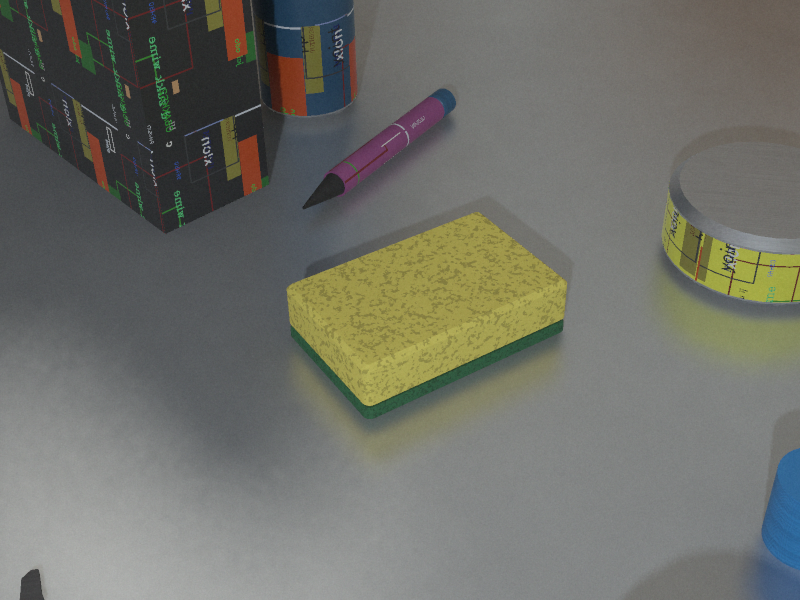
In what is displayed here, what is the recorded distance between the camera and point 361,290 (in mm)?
465

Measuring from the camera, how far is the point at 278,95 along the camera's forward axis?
0.62 m

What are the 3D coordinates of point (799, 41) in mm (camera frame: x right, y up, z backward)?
(237, 154, -690)

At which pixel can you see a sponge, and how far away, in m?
(425,312), 0.453 m

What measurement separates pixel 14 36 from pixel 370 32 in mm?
221

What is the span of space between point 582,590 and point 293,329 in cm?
16.6

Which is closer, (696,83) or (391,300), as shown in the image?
(391,300)

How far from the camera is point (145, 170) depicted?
0.53 metres

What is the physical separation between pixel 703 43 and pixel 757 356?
283mm

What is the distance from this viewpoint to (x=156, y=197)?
0.53 metres

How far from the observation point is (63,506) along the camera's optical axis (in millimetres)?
414

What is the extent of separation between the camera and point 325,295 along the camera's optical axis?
463 mm

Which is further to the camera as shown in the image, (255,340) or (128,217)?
(128,217)

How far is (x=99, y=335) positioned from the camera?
488 mm

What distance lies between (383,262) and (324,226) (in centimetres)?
7.7

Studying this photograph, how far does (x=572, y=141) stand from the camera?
605 millimetres

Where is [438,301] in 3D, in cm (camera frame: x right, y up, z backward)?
(1.5, -0.1, -45.8)
